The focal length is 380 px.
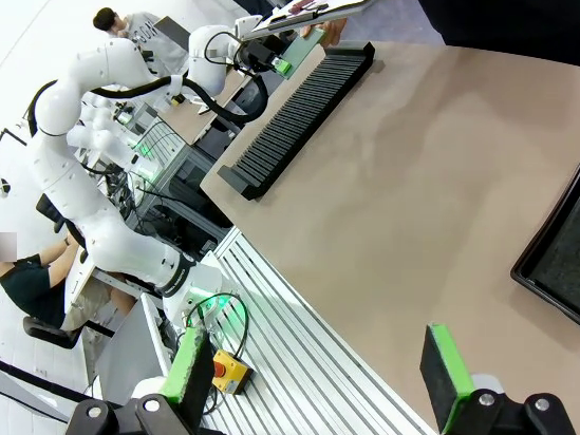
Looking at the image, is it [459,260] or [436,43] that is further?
[436,43]

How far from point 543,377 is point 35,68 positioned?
4.855 meters

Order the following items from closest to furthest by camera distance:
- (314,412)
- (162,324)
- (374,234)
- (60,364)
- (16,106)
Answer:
(374,234)
(314,412)
(162,324)
(60,364)
(16,106)

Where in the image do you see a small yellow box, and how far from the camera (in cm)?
(228, 371), 78.2 cm

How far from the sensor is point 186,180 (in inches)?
90.42

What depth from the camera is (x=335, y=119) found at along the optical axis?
2.746ft

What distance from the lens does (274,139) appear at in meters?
0.923

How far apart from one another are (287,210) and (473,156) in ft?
1.261

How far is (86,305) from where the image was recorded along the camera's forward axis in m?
2.164

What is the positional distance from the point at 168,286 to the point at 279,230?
0.385 meters

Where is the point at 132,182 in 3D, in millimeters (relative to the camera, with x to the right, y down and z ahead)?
(-845, -192, 1920)

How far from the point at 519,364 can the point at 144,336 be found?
3.378ft

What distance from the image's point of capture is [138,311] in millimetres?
1156

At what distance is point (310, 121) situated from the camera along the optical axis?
85.8cm

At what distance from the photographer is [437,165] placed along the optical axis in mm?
583

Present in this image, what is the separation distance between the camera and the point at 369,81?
2.738 ft

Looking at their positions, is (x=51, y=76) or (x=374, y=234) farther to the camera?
(x=51, y=76)

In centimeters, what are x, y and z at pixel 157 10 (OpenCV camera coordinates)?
(-162.6, -252.6, 397.3)
